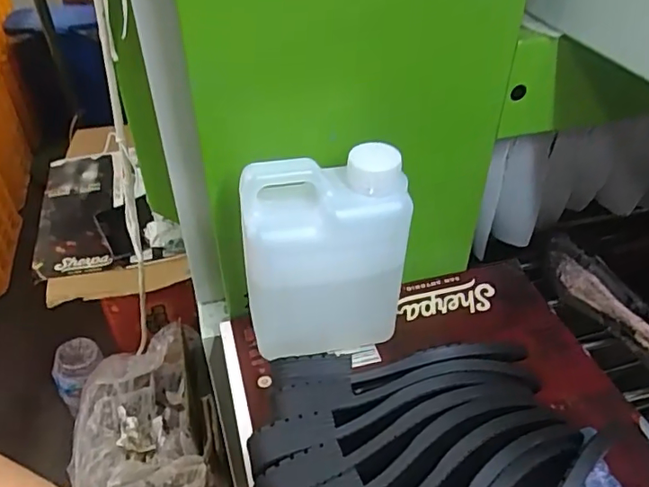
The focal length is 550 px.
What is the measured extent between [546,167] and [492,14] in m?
0.19

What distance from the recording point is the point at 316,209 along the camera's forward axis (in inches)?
16.15

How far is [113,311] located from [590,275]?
1058mm

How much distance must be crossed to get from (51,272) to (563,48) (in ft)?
3.57

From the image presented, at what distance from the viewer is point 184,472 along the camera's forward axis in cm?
100.8

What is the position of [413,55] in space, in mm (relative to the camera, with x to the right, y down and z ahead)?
(78, -164, 480)

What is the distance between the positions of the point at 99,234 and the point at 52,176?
0.34 m

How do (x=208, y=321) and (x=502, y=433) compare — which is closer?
(x=502, y=433)

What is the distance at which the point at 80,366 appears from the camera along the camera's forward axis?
1233mm

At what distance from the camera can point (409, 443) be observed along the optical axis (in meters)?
0.37

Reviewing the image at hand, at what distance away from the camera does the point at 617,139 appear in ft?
1.88

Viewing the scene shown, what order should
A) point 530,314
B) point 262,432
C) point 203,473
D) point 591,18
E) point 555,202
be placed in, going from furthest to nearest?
point 203,473, point 555,202, point 530,314, point 591,18, point 262,432

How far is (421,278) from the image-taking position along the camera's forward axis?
601 millimetres

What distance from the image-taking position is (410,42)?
0.46m

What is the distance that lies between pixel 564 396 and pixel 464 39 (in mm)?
324

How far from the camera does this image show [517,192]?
1.916 feet

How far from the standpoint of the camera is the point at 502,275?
1.921 ft

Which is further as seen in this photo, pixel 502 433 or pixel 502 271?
pixel 502 271

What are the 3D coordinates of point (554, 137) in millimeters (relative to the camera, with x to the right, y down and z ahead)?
(230, -106, 551)

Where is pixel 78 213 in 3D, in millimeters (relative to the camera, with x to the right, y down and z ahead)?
(-592, -73, 1327)

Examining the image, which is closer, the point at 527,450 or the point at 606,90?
the point at 527,450

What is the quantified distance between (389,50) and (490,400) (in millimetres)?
291

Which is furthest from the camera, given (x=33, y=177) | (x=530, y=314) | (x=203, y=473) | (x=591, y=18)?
(x=33, y=177)
